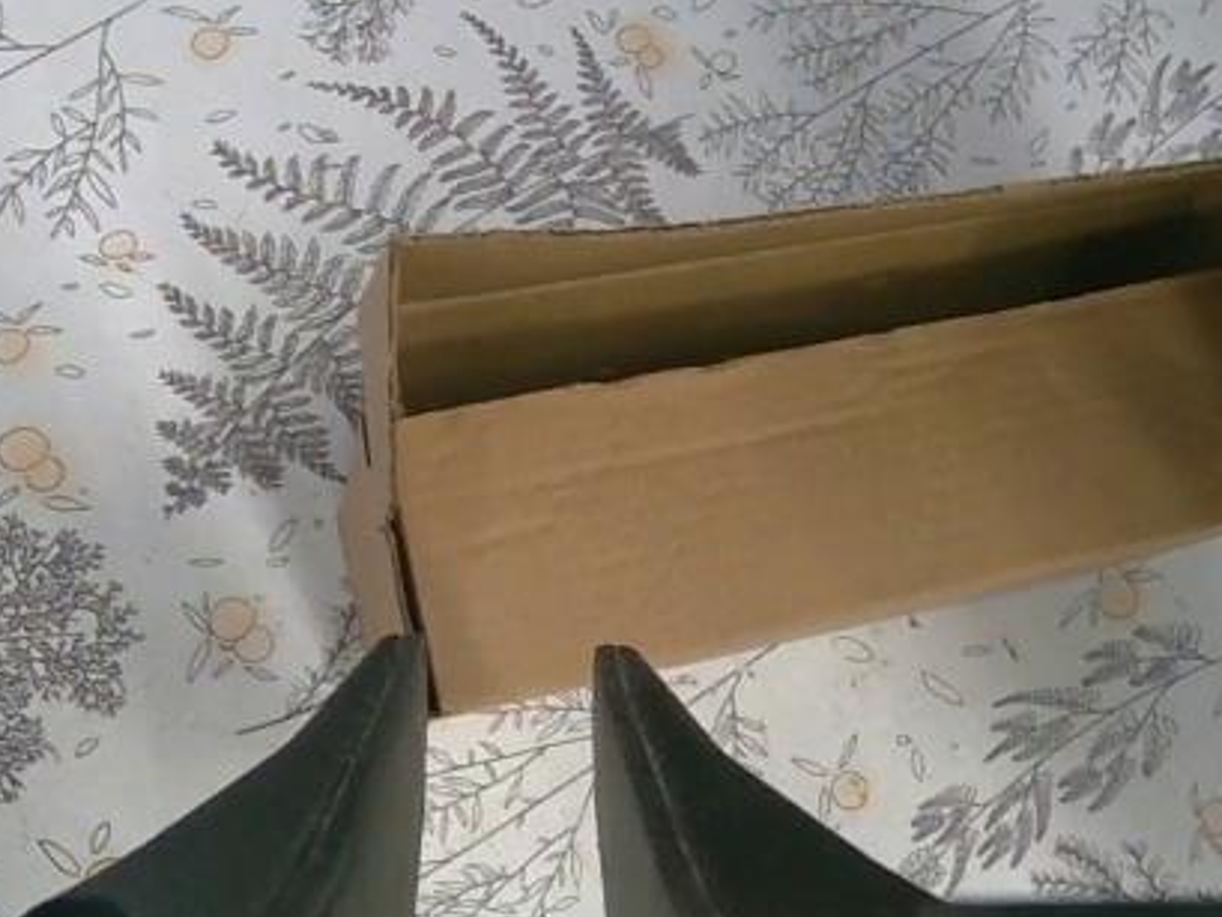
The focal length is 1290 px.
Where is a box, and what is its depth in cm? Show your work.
Pixel: (769, 428)
Opposite edges: (881, 207), (919, 609)
Size in pixels = sqrt((919 - 881)^2 + (609 - 207)^2) = 404 px
Real size: about 6.8 cm
Depth = focal length * real size / size in pixels = 1290 * 6.8 / 404 = 21.7 cm
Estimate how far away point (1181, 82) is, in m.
0.359
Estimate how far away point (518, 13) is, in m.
0.326
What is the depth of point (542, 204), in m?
0.318
